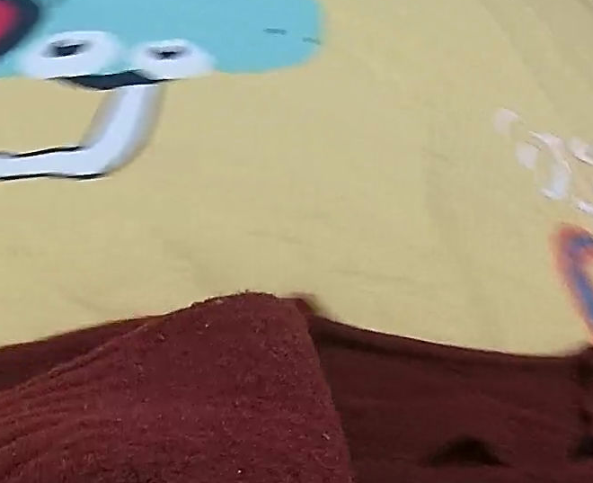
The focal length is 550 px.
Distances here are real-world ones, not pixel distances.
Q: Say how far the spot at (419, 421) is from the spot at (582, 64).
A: 65.9 centimeters
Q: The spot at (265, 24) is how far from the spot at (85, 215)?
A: 29.8 centimeters
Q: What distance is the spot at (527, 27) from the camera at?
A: 72.0 centimeters
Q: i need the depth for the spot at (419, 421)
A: 24.6 centimeters
